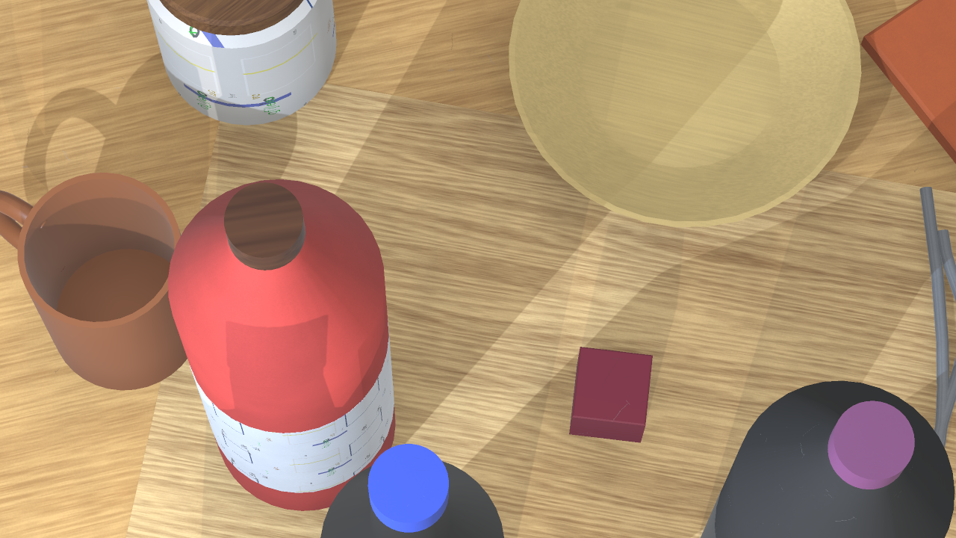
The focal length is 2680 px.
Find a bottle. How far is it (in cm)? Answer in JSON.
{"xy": [287, 338], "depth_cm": 105.5}
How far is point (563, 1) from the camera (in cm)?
136.1
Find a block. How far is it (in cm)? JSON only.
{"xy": [611, 394], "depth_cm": 127.7}
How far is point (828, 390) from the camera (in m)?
1.061
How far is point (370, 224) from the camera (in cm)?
133.9
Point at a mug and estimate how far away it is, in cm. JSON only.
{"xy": [101, 276], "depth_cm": 132.5}
